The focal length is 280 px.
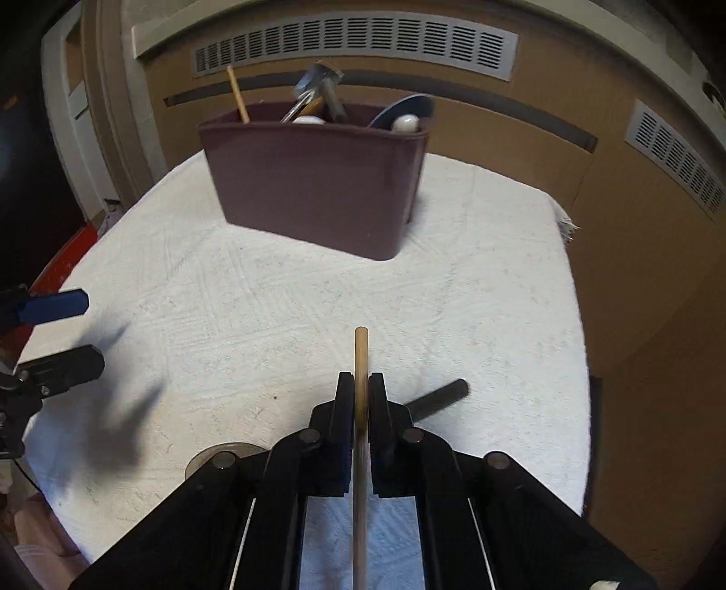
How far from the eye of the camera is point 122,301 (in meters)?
0.185

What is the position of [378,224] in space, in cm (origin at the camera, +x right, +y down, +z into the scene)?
(1.2, -6.0, 19.2)

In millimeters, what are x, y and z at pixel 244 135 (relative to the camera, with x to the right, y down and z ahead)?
(-85, -125, 161)

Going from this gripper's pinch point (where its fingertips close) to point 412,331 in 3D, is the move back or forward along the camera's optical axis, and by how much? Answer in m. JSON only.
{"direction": "forward", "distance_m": 0.051}

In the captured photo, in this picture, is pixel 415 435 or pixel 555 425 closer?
pixel 415 435

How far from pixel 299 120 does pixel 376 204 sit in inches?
3.47

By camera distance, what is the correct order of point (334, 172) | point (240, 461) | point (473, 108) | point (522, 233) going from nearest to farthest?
1. point (240, 461)
2. point (334, 172)
3. point (522, 233)
4. point (473, 108)

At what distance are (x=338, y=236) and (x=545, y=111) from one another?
0.349 metres

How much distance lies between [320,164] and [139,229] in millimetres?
255

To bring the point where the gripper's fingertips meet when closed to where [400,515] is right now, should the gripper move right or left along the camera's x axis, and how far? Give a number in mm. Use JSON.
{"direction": "right", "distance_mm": 19}

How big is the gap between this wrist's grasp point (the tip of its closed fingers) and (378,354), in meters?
0.042

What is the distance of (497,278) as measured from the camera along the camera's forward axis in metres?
0.212

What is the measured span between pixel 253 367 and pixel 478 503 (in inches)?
5.59

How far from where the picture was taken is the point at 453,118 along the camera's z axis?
32.0 centimetres

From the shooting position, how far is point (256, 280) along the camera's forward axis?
7.98 inches

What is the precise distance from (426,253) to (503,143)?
0.864 ft

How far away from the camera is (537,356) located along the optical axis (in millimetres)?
169

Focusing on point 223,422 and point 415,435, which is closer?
point 415,435

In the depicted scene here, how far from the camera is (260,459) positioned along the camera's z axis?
0.073m

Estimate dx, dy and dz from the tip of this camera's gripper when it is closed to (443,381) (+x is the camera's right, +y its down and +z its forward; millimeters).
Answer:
(48, 7, 30)

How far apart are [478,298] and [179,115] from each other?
0.729 metres

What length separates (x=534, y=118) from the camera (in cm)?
26.8

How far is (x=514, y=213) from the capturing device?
10.99 inches

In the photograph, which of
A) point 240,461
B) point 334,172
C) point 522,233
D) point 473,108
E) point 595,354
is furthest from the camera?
point 595,354

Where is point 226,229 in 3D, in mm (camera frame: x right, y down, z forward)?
(-132, -76, 242)

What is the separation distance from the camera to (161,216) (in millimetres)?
263

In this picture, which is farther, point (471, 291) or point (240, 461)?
point (471, 291)
